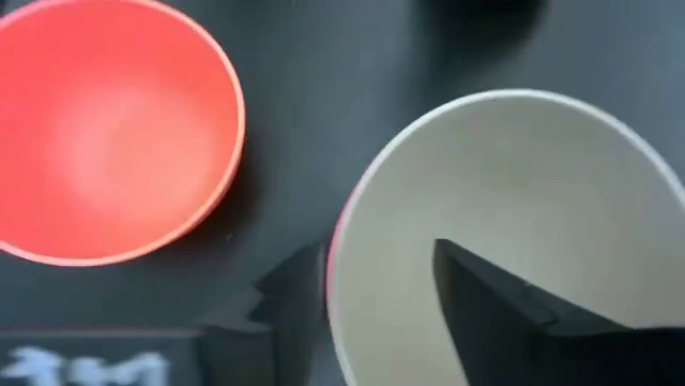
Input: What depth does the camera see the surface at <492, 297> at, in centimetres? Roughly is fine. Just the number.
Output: 7
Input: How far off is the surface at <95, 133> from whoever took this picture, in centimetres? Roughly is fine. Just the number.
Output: 22
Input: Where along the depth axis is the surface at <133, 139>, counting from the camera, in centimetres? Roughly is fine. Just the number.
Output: 23
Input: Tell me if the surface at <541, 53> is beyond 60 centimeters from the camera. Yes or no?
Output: no
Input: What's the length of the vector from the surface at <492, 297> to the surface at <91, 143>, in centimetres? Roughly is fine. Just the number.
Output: 25
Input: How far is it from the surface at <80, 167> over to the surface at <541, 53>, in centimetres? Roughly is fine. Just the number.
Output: 36
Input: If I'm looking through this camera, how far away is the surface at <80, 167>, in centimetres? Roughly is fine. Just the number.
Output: 22
